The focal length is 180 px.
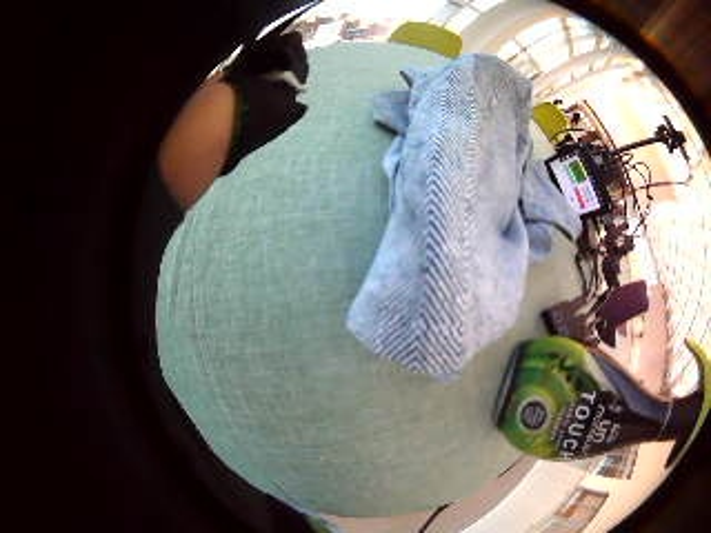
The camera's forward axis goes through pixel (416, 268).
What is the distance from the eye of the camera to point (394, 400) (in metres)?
0.102

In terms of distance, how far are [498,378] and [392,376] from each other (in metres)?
0.100

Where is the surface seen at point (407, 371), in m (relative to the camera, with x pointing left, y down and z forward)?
(0.006, 0.069, 0.109)

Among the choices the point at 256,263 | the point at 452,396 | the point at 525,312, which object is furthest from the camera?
the point at 525,312

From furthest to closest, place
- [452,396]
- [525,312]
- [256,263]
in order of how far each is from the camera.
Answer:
[525,312], [452,396], [256,263]

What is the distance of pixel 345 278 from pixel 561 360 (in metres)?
0.167

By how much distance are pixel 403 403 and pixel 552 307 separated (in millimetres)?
184

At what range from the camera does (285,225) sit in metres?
0.093

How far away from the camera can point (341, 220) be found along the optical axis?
10.6cm

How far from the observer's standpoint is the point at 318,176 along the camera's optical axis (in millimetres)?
106

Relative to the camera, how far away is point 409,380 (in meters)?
0.107

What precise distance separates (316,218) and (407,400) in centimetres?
13.6

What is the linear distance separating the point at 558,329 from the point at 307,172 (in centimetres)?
28.1

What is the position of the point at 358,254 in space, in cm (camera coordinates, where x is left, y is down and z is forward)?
(3.5, -0.9, 10.6)

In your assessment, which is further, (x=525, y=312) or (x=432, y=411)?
(x=525, y=312)

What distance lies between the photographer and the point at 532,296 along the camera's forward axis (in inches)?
6.56

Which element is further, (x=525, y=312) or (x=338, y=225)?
(x=525, y=312)

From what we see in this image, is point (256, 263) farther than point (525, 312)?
No

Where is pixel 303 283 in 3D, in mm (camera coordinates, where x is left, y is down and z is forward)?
(66, 8, 92)

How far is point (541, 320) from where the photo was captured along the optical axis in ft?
0.556

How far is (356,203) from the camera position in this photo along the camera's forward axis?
112mm

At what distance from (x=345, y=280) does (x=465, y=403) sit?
0.433ft

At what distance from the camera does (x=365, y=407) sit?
0.094 metres
